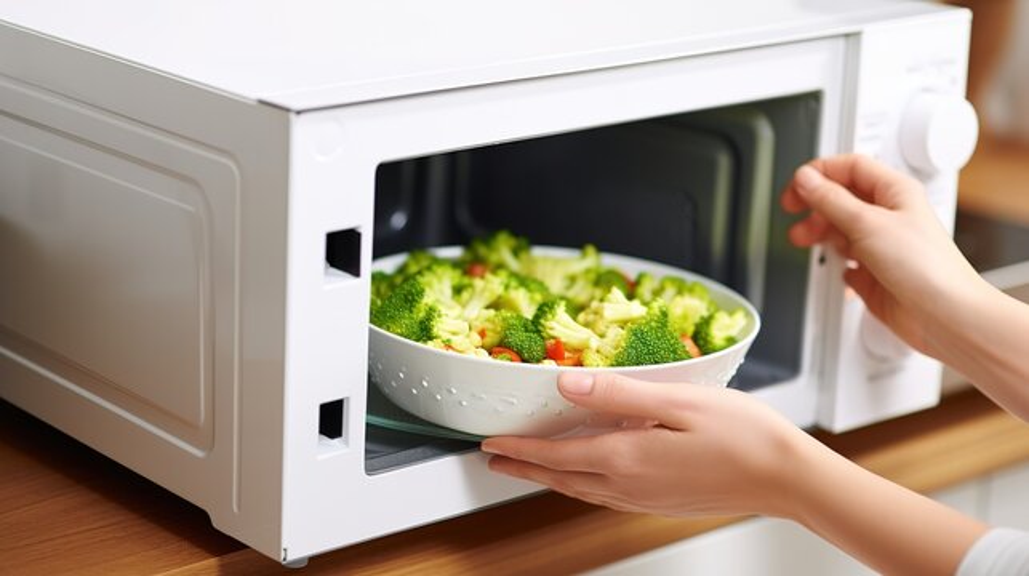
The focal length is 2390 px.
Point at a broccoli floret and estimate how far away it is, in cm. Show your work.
Location: (423, 308)
Endpoints: (372, 317), (456, 303)
Span in the image = sqrt((456 - 372)^2 + (317 - 303)^2) = 85 px
True span: about 4.8 cm
Distance from the camera = focal length * true span / span in the image = 2390 * 4.8 / 85 = 135.0 cm
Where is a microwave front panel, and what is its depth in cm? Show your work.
Location: (351, 212)
Endpoints: (284, 495), (840, 39)
Span in the image = sqrt((840 - 284)^2 + (495 - 39)^2) = 719 px
True span: about 37.7 cm
Distance from the camera = focal length * true span / span in the image = 2390 * 37.7 / 719 = 125.3 cm
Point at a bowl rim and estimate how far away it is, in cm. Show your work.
Location: (602, 255)
Endpoints: (368, 322), (759, 319)
Span in the image = sqrt((759 - 368)^2 + (322 - 319)^2) = 391 px
True span: about 24.7 cm
Distance from the camera = focal length * true span / span in the image = 2390 * 24.7 / 391 = 151.0 cm
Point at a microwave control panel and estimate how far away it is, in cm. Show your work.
Location: (920, 149)
Endpoints: (863, 424), (927, 18)
Span in the image = sqrt((927 - 863)^2 + (424 - 18)^2) = 411 px
True span: about 25.3 cm
Distance from the camera = focal length * true span / span in the image = 2390 * 25.3 / 411 = 147.1 cm
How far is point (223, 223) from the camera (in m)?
1.234
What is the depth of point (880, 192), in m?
1.451
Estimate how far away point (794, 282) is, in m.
1.492
